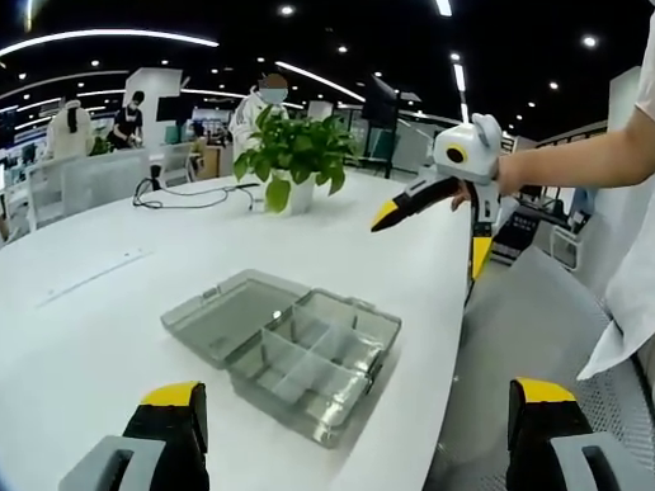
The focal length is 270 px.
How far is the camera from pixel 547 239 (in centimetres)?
204.9

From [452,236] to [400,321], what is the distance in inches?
23.36

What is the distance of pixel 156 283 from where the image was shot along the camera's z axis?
370 millimetres

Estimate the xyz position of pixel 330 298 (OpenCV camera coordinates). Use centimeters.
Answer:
(0.3, 6.4, 31.9)

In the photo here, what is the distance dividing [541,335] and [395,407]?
171 millimetres

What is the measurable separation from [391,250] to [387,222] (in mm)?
267

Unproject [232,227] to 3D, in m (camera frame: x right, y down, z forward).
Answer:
(-0.234, -0.046, 0.632)

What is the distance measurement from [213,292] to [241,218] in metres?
0.405

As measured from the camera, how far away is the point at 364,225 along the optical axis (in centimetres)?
75.3

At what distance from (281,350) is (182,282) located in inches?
9.57

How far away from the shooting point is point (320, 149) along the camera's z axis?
68.4cm

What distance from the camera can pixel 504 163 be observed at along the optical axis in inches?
11.22

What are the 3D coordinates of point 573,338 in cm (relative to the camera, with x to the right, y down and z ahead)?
(22.3, 8.1, 15.6)

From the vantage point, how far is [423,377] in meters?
0.257

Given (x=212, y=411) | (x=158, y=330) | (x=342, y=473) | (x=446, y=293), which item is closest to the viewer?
(x=342, y=473)

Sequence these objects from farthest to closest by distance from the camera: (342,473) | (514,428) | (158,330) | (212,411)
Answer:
(158,330) > (212,411) > (342,473) > (514,428)

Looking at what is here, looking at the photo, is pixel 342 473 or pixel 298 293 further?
pixel 298 293

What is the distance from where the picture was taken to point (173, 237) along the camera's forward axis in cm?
54.1

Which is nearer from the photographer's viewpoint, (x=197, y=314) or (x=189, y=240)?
(x=197, y=314)

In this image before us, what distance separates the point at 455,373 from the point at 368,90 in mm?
2196

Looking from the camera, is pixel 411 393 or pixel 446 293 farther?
pixel 446 293

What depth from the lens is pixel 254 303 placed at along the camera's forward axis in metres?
0.323

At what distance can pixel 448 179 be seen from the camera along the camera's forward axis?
1.037ft
